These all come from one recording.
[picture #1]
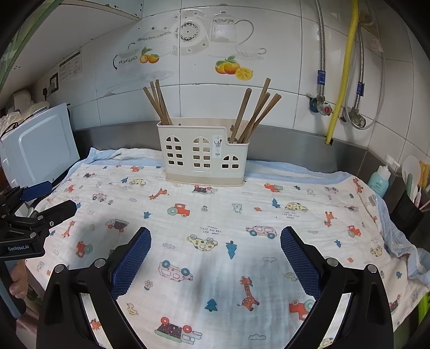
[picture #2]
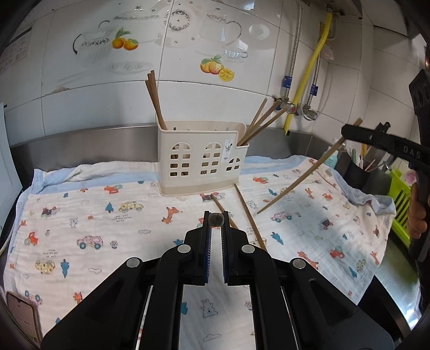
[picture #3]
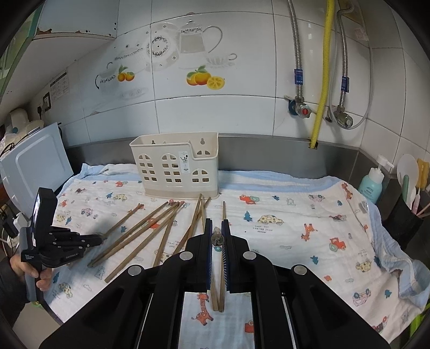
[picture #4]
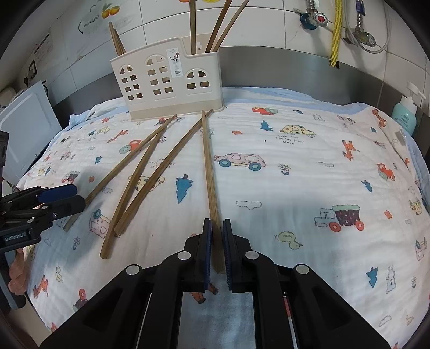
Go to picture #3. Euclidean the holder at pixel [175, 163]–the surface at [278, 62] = 14.2 inches.
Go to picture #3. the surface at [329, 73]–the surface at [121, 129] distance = 25.6 inches.
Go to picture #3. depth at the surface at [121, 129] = 18.6 inches.
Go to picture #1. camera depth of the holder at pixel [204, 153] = 13.5 inches.
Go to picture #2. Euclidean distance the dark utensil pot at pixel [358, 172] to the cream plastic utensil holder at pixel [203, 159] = 22.6 inches.
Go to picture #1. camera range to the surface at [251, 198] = 13.9 inches.
